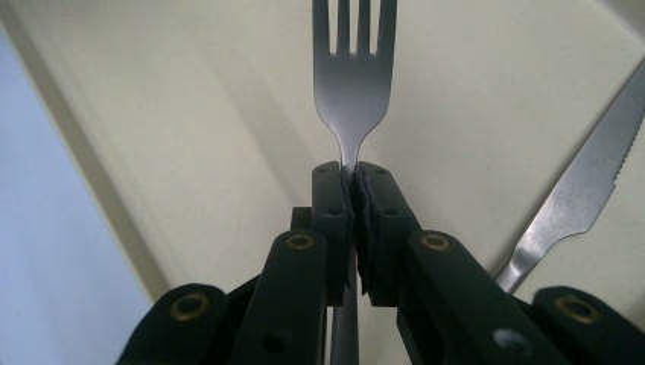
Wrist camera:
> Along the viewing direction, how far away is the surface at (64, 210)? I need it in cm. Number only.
16.6
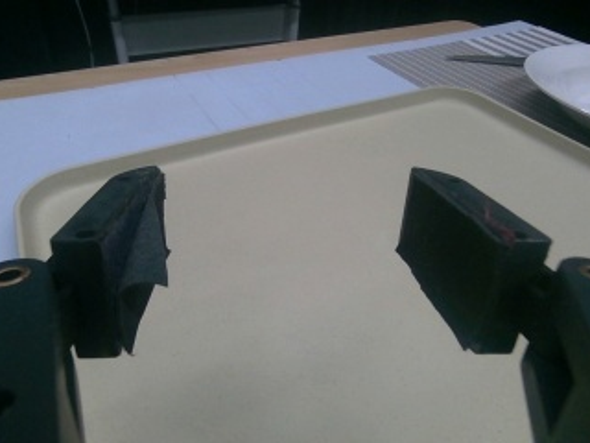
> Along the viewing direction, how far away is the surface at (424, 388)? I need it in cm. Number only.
17.4
